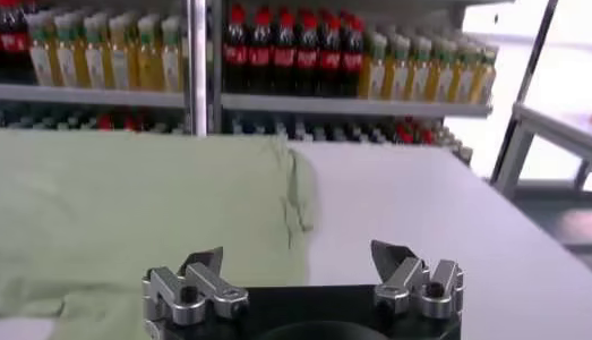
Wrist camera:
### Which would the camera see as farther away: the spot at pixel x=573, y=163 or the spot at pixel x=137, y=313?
spot at pixel x=573, y=163

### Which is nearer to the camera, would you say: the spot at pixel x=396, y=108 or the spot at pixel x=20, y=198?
spot at pixel x=20, y=198

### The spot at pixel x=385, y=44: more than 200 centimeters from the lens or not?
no

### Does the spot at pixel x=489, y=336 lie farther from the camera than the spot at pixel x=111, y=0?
no

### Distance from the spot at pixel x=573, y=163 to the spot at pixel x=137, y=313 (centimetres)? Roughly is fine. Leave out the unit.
257

